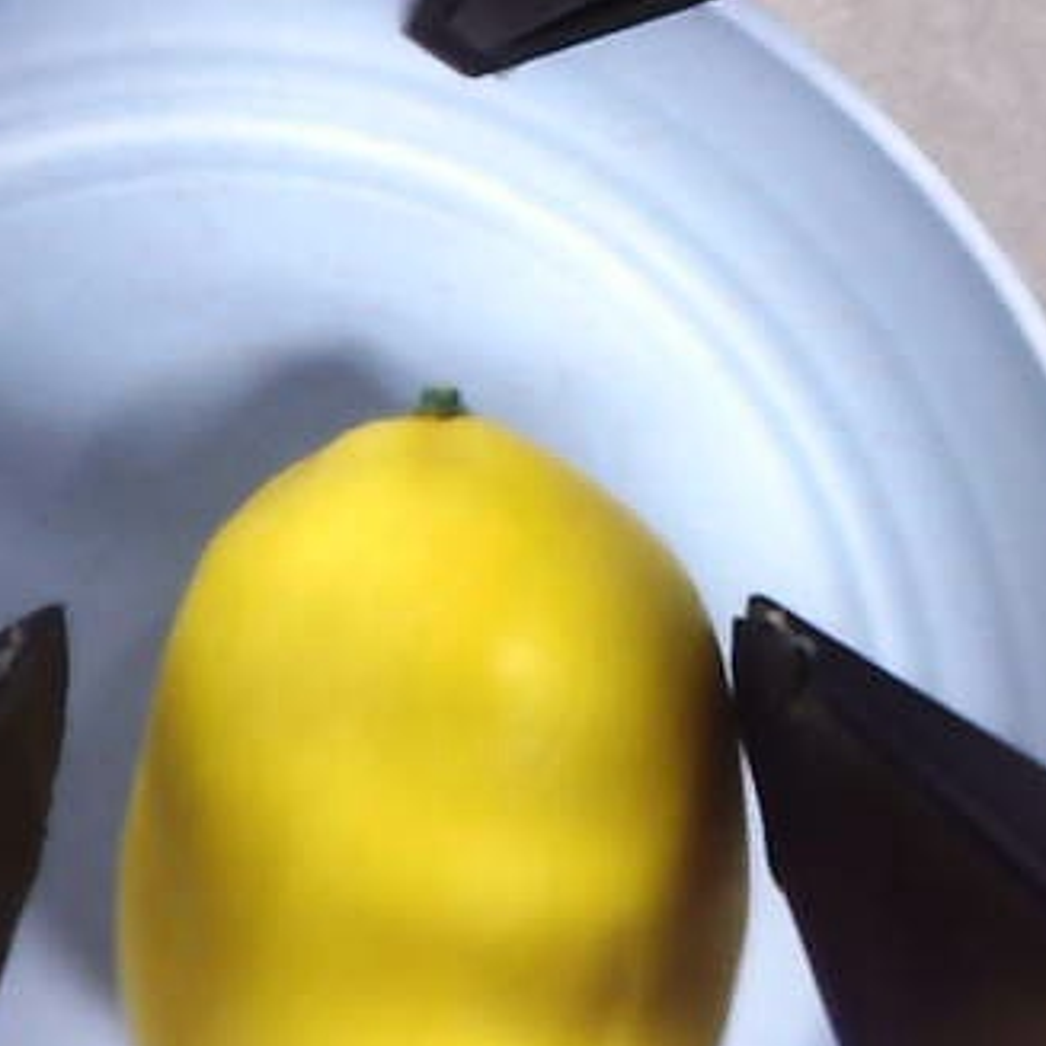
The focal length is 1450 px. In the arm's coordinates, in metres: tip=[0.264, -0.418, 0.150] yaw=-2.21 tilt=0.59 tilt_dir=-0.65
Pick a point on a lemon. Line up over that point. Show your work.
Lemon: at (433, 874)
Spot straight below the gripper: (403, 650)
Offset right in the picture ≈ 0.002 m
Offset up in the picture ≈ -0.017 m
Picture right, in the arm's axes = (cos(yaw), sin(yaw)) = (cos(-2.21), sin(-2.21)) = (-0.597, -0.803)
Picture up, in the arm's axes = (-sin(yaw), cos(yaw)) = (0.803, -0.597)
Move = offset right * picture right + offset up * picture up = 0.002 * (-0.597, -0.803) + (-0.017) * (0.803, -0.597) = (-0.015, 0.009) m
Target = tip + move = (0.264, -0.418) + (-0.015, 0.009) = (0.249, -0.409) m
Length of the move = sqrt((-0.015)^2 + 0.009^2) = 0.017 m
Lined up to begin with (within 0.02 m)? 0.017 < 0.02, so yes
